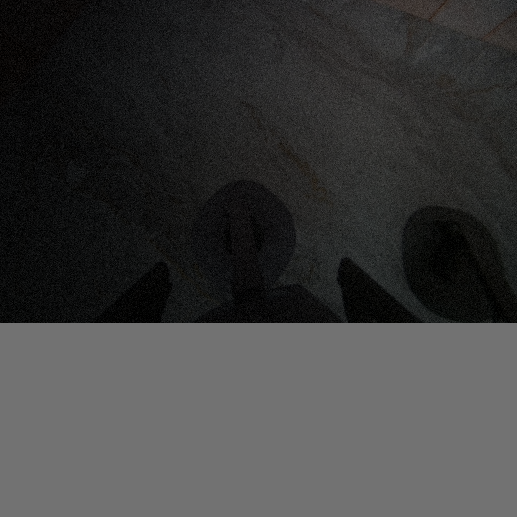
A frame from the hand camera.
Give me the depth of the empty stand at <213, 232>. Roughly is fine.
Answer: approximately 15 cm
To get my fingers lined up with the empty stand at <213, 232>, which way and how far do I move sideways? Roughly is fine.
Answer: 3 cm left
